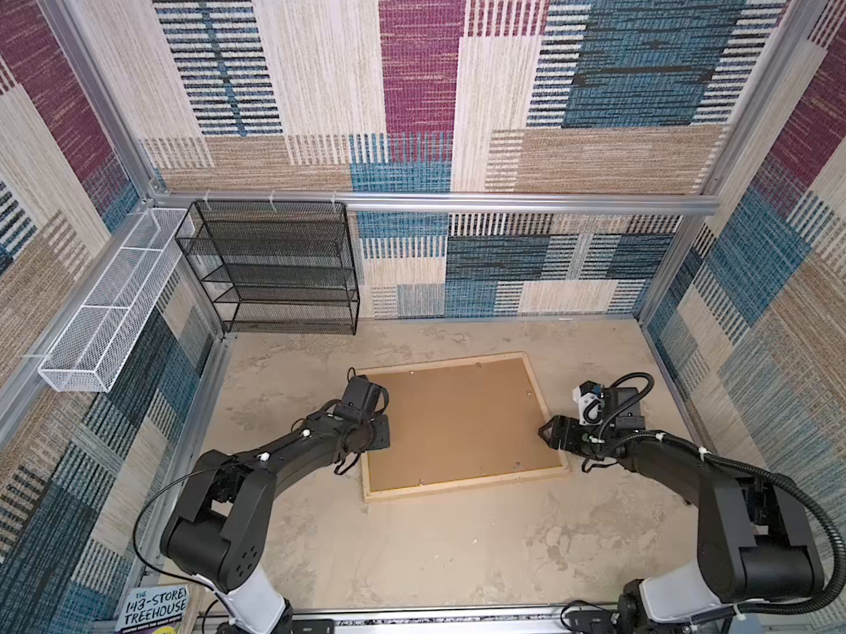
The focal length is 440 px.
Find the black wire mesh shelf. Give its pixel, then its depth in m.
(264, 266), 1.124 m
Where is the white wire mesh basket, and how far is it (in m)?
(143, 264), 0.873 m
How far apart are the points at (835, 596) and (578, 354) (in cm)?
78.3
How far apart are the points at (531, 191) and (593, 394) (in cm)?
46.7
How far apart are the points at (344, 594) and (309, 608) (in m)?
0.065
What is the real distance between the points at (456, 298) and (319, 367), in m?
0.418
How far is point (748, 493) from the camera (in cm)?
50.1
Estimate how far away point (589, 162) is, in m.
0.936
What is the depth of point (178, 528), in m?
0.477
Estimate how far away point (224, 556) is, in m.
0.459
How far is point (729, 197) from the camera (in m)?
0.933
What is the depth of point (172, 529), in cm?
47.8
